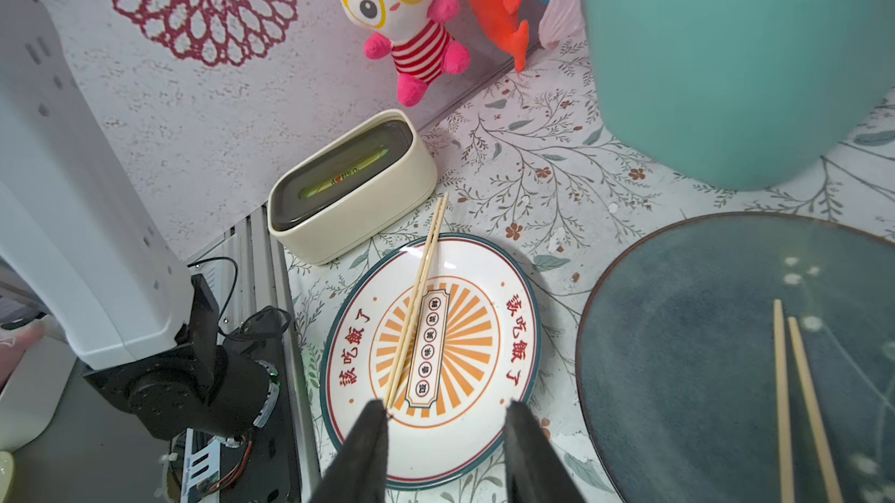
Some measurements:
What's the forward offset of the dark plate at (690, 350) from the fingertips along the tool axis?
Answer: approximately 11.6 cm
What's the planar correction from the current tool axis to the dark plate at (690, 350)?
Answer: 16.0 cm to the right / 9.2 cm down
